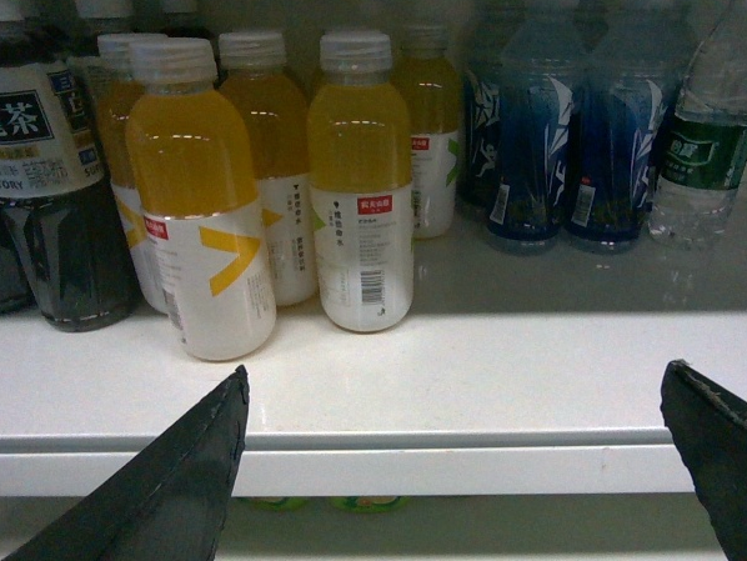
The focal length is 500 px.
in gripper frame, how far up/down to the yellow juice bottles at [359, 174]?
2.8 centimetres down.
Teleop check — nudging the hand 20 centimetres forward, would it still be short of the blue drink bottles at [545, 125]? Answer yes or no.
Yes.
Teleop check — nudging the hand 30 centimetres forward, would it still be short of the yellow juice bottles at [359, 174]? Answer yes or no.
No.
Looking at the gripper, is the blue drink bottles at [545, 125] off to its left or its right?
Right.
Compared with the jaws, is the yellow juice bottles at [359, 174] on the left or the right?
Left.
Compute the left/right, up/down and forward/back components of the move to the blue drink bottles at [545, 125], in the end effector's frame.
9.9 centimetres right / 3.0 centimetres down / 33.1 centimetres forward.
